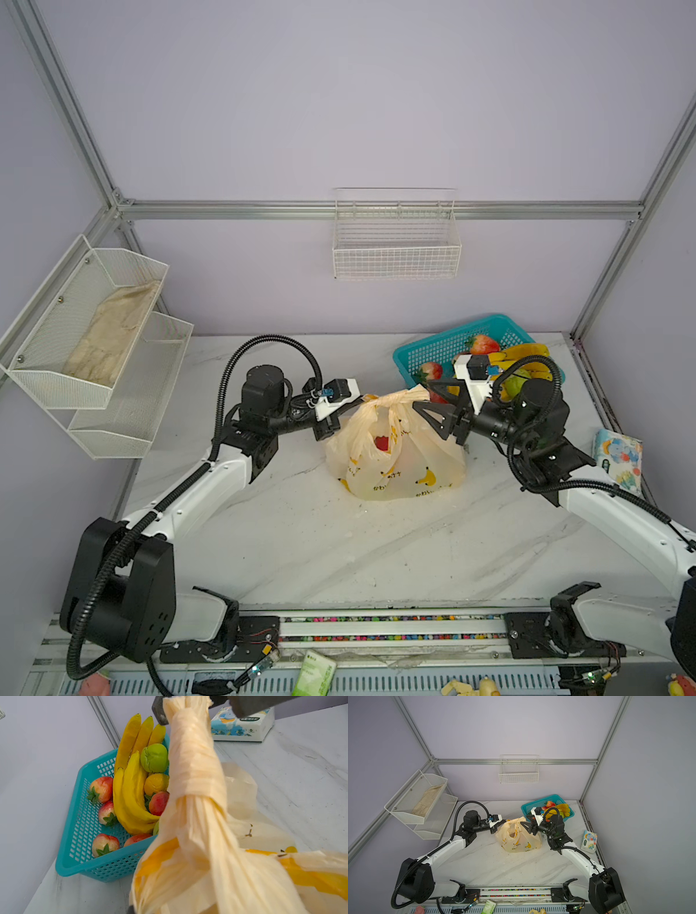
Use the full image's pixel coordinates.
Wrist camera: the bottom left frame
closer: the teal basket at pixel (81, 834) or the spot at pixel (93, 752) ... teal basket at pixel (81, 834)
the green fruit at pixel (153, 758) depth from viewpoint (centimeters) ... 47.5
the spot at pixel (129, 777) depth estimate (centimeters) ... 47.5
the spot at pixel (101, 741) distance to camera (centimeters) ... 74.5
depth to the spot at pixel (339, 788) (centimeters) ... 41.7
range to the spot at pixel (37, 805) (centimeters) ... 48.8
